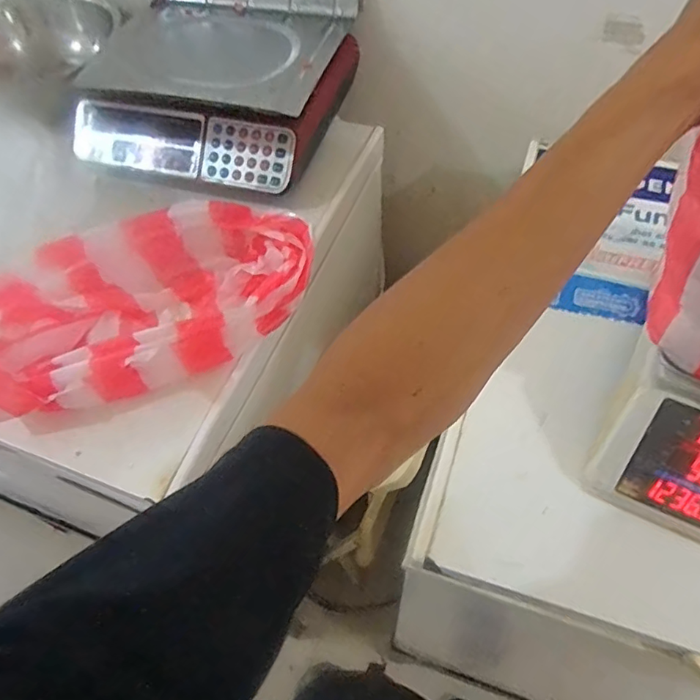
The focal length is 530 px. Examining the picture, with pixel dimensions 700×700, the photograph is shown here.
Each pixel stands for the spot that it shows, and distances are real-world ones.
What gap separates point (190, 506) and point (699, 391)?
436mm

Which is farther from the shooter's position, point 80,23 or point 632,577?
point 80,23

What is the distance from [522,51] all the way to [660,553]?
666 millimetres

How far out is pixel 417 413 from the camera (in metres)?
0.289

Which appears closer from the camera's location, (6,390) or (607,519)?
(607,519)

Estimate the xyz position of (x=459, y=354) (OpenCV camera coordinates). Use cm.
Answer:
(5.8, 0.4, 28.6)

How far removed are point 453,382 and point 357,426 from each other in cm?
5.9

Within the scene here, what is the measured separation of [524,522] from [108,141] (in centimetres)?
76.7

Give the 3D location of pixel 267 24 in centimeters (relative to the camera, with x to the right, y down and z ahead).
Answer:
(-12.7, -48.8, 86.5)

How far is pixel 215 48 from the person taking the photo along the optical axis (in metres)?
0.894

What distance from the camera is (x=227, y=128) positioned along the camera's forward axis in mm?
745

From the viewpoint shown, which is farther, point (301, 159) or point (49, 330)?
point (301, 159)

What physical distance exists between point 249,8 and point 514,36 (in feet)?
1.289

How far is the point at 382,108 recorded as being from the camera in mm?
881

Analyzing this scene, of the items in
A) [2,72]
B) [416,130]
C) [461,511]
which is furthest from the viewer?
[2,72]

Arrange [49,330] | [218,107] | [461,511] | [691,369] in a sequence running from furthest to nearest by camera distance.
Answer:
[218,107]
[49,330]
[461,511]
[691,369]

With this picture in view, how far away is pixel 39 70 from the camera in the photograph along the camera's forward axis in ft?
3.560

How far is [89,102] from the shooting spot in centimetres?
80.3

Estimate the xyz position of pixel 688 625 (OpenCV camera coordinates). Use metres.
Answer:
(0.315, 0.257, 0.472)

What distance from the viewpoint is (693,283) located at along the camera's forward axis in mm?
412

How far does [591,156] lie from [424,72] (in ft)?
2.118

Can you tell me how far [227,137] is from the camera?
747mm

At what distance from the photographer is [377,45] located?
84.4 cm
